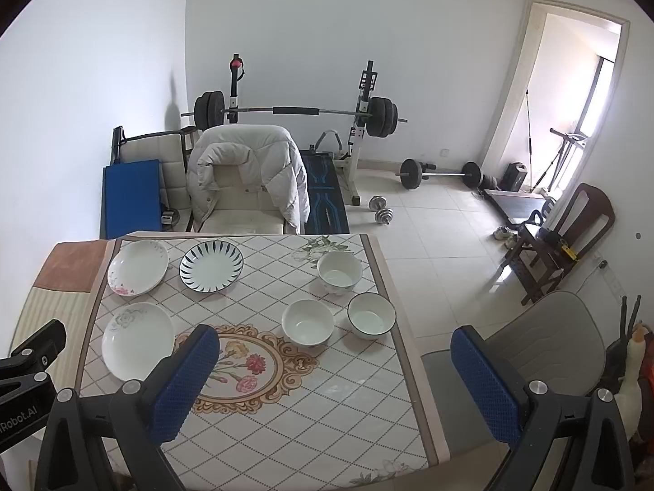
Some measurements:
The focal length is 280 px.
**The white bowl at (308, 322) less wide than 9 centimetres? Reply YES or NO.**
NO.

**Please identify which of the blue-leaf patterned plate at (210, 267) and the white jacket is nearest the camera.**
blue-leaf patterned plate

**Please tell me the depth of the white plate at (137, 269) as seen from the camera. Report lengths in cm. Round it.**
65

